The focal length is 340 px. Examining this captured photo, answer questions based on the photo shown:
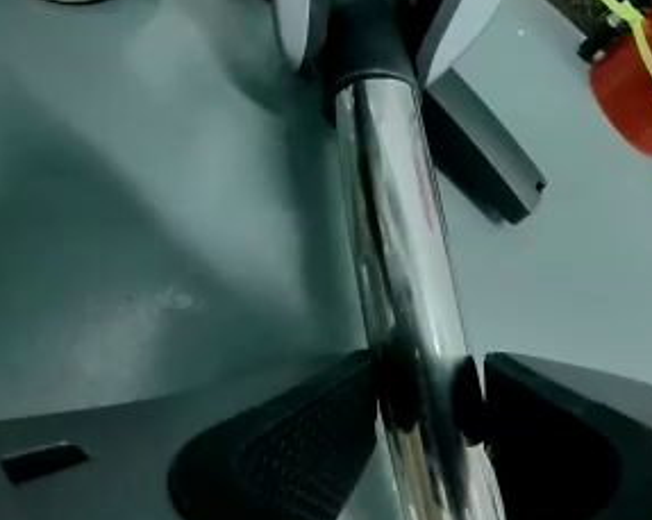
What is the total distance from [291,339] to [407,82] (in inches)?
4.77

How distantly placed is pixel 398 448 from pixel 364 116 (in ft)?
0.35

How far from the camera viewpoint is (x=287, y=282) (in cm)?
16.9

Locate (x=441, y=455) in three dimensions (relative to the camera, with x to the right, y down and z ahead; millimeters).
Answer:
(31, 60, 96)

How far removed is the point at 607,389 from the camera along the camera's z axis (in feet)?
0.20

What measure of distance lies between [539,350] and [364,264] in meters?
0.14

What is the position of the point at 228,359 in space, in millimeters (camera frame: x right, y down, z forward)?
(-44, 44, 159)

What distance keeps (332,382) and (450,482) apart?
0.162 feet

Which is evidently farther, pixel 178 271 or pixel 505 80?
pixel 505 80

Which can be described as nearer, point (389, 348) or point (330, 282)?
point (389, 348)

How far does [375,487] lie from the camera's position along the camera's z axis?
0.15 m

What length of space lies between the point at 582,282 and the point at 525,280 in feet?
0.17

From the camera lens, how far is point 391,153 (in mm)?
103

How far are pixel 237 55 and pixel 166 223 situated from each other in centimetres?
10.8

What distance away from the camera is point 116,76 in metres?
0.18

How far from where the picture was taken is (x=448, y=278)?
4.04 inches

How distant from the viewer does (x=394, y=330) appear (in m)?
0.10

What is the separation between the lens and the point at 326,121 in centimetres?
18.9

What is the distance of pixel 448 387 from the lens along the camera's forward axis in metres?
0.10

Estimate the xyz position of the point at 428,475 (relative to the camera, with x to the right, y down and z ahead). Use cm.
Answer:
(2.7, 6.7, 9.8)

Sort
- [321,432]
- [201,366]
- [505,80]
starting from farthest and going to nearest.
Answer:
[505,80] → [201,366] → [321,432]

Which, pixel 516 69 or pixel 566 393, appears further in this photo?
pixel 516 69

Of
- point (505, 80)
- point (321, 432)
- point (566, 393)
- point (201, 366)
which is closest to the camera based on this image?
point (566, 393)
